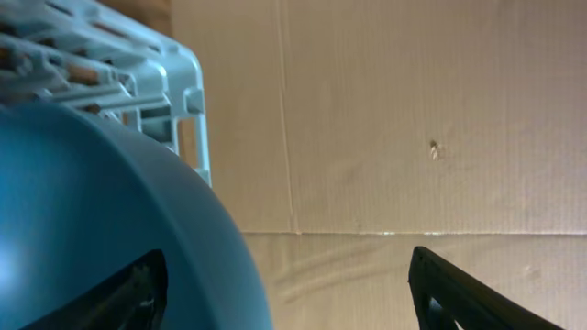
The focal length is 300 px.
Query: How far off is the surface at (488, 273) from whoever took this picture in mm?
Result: 373
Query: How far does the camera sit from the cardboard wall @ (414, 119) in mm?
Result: 379
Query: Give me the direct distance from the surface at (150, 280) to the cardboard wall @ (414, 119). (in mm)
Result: 366
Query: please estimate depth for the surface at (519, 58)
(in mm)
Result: 339
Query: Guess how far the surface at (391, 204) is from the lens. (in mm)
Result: 398
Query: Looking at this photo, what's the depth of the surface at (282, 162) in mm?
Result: 436
